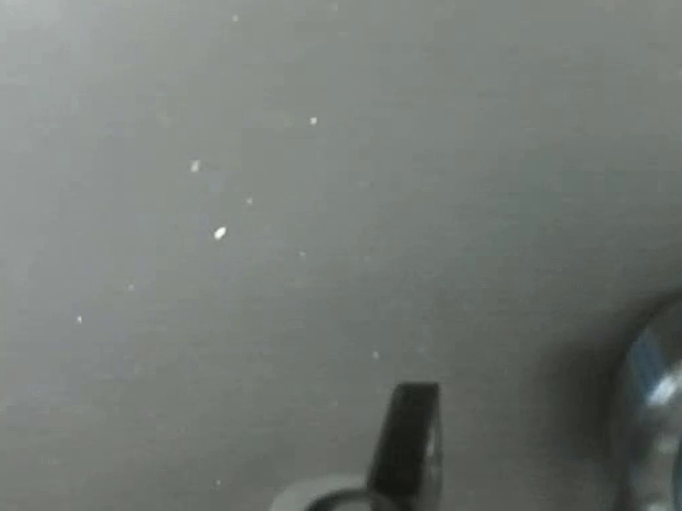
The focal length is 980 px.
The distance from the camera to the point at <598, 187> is 18 cm.
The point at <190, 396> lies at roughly 21 cm from the camera.
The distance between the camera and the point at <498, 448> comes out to 20 cm.
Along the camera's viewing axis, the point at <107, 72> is 19 cm out.
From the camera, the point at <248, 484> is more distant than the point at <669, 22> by 4 cm.
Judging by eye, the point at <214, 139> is 19 cm from the camera.
